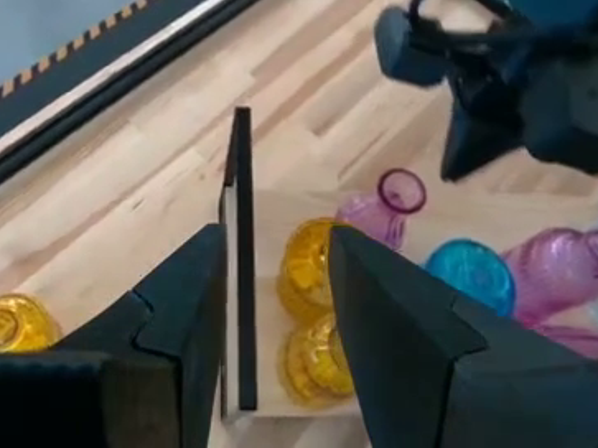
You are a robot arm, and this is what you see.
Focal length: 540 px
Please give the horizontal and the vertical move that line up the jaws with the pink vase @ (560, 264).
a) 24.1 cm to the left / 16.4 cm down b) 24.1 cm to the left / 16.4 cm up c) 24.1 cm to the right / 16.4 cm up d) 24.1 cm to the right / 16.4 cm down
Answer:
d
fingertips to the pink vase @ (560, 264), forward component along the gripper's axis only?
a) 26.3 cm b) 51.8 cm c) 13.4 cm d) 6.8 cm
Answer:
a
